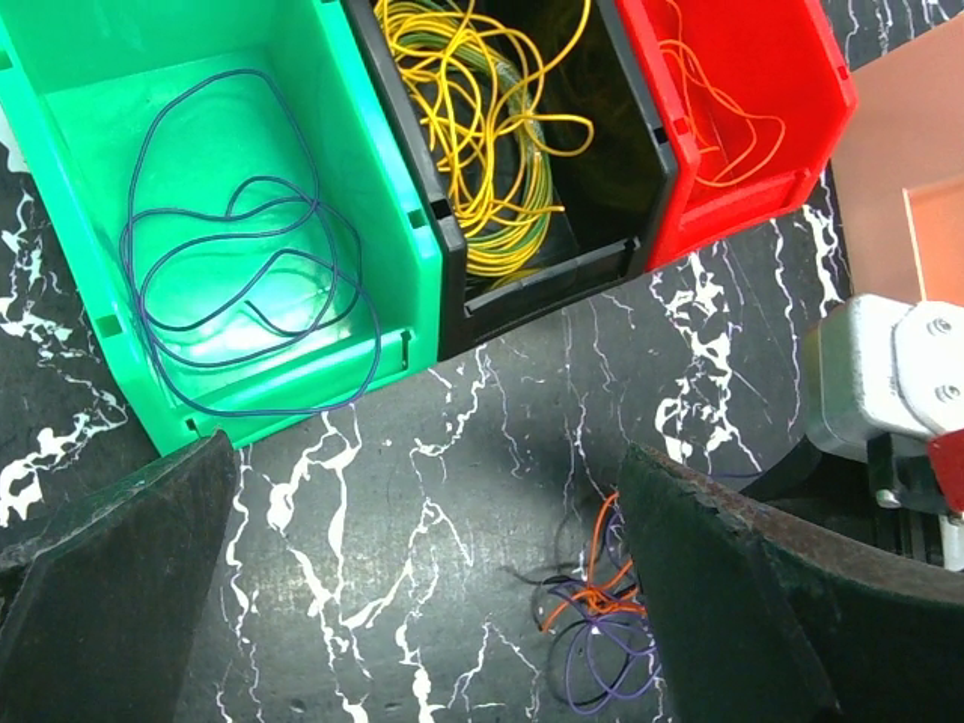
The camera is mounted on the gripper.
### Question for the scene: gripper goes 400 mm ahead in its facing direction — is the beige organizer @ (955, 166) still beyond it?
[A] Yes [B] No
B

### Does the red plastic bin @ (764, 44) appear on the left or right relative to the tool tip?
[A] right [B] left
A

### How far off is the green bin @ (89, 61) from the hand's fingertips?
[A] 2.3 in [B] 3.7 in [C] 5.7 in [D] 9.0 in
D

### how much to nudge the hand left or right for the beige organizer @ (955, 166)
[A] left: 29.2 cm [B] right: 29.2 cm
B

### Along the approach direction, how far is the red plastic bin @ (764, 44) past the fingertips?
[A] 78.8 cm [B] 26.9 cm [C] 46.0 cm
B

